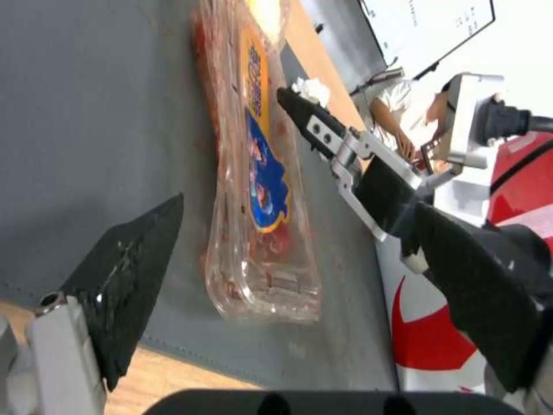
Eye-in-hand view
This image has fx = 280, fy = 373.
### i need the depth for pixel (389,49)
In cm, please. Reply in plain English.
286.8 cm.

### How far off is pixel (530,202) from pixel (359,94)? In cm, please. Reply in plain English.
Estimated: 197.3 cm.

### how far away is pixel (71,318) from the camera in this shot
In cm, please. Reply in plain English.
About 6.8 cm from the camera.

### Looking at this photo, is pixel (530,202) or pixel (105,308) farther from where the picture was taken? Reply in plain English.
Probably pixel (530,202).

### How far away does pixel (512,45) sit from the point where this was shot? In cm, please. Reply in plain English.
Roughly 264.2 cm from the viewpoint.

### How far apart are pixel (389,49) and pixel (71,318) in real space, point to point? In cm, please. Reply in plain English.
Roughly 329.6 cm.

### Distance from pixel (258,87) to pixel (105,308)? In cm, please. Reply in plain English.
They're about 16.3 cm apart.

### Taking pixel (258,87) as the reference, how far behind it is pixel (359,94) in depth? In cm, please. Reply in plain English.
Roughly 193.3 cm.

